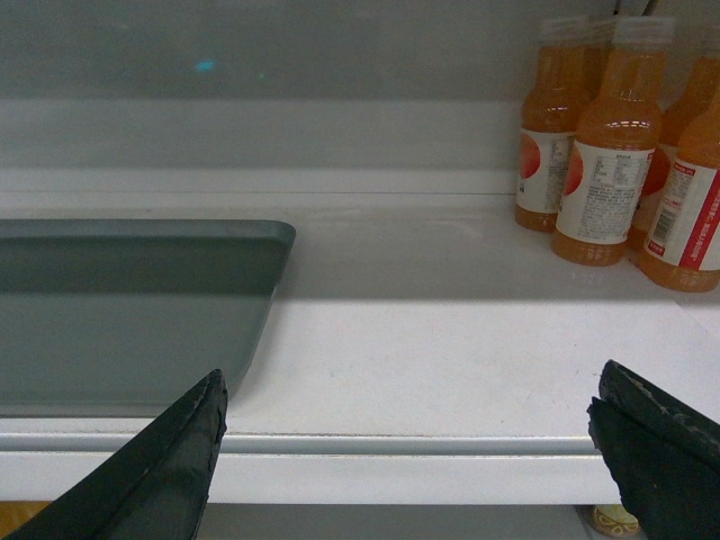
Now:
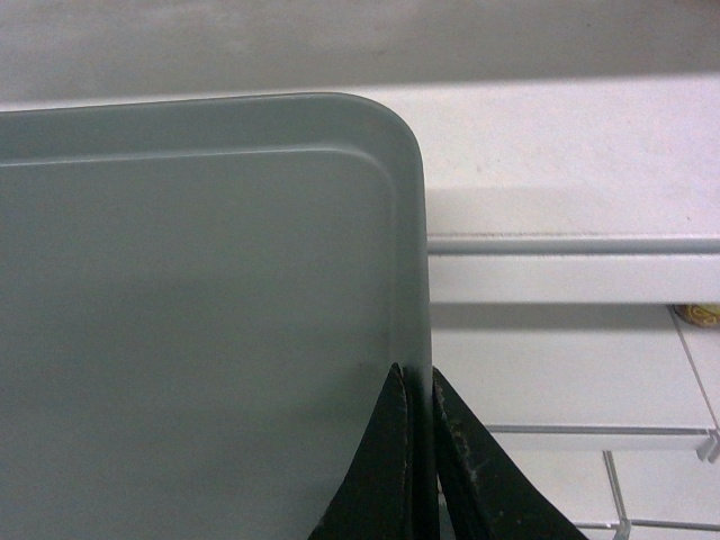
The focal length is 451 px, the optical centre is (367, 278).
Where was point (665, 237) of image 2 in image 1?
[478, 439]
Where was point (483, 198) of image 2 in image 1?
[328, 399]
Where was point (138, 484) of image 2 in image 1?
out of view
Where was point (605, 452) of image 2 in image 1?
out of view
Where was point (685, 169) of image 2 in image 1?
[504, 378]
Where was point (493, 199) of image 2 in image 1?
[337, 401]
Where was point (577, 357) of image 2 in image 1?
out of view
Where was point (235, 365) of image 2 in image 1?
out of view
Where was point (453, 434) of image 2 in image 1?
on the gripper
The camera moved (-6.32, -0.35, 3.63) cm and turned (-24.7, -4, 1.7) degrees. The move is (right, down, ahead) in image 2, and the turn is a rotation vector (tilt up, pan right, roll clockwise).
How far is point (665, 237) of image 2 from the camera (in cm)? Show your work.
Same point in image 1: (478, 439)
Lens distortion: small
With the camera's turn undone = (478, 439) rotated by (24.7, 4, -1.7) degrees = (507, 235)
Disparity in x = 507 - 665 = -158 px
Pixels from centre = 507 - 367 = 140 px
Depth = (focal length * move right - pixels from centre * move ahead) / disparity = (451 * (-6.32) - 140 * 3.63) / (-158) = (-2850.32 - 508.2) / (-158) = -3358.52 / (-158) = 21.3 cm
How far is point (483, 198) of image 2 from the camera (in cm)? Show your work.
Same point in image 1: (328, 399)
Lens distortion: small
With the camera's turn undone = (328, 399) rotated by (24.7, 4, -1.7) degrees = (361, 202)
Disparity in x = 361 - 483 = -122 px
Pixels from centre = 361 - 367 = -6 px
Depth = (focal length * move right - pixels from centre * move ahead) / disparity = (451 * (-6.32) - (-6) * 3.63) / (-122) = (-2850.32 - (-21.78)) / (-122) = -2828.54 / (-122) = 23.2 cm
